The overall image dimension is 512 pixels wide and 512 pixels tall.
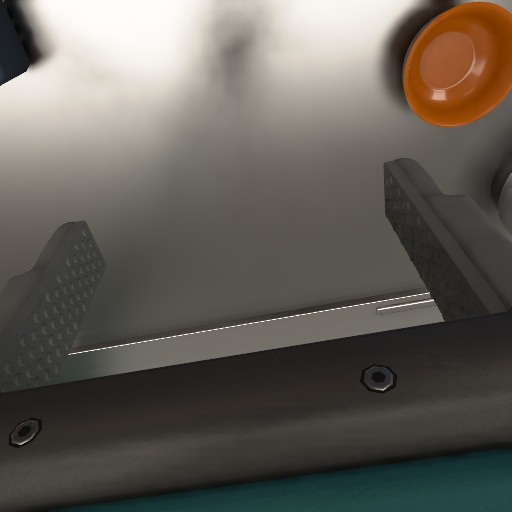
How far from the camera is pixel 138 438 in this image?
2.31 inches

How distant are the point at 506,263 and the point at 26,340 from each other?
110mm

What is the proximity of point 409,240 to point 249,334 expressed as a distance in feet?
1.349

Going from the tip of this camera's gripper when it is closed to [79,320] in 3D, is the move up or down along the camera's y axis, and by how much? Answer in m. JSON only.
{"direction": "down", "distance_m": 0.033}

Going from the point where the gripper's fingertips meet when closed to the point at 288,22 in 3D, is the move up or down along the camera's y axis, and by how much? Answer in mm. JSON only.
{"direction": "up", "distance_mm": 171}

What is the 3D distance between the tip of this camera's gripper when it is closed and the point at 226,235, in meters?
0.305

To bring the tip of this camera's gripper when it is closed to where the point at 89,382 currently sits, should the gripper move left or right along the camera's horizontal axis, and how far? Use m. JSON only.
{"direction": "left", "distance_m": 0.019}

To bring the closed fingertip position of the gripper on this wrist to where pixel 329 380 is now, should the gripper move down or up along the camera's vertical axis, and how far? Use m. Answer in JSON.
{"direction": "down", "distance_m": 0.031}

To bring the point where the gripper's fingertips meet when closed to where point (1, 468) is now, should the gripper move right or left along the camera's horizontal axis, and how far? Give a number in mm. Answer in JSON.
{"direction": "left", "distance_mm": 27}

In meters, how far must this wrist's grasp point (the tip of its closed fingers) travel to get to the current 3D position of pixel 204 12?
0.261

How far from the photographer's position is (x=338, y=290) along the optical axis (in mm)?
503

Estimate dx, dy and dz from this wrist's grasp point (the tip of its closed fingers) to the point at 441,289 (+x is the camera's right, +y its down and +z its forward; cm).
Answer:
(5.1, 2.2, -4.7)

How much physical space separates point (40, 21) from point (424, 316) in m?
0.478

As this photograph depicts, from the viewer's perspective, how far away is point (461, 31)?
0.349 metres

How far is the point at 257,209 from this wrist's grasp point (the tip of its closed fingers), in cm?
29.1

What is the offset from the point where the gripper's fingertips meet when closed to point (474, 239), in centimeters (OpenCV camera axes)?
(5.6, 1.0, -5.3)

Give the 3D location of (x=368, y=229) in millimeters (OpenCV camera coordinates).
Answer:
(117, -28, 458)

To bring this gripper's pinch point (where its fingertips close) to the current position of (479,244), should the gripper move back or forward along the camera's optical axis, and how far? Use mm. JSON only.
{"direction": "back", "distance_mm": 55}

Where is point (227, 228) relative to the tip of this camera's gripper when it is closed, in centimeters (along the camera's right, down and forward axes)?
(-2.2, -1.5, 30.0)

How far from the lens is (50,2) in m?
0.334
